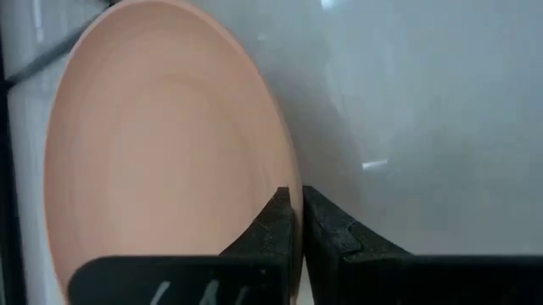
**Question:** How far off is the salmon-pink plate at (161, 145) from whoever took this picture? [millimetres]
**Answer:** 160mm

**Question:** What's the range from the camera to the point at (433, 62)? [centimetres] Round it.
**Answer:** 12cm

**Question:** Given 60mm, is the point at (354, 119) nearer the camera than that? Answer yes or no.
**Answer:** no

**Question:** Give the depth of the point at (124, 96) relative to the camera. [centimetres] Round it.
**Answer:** 17cm

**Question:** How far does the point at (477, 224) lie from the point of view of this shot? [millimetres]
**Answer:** 114mm

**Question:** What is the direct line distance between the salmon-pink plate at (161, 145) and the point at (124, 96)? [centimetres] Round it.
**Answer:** 4cm

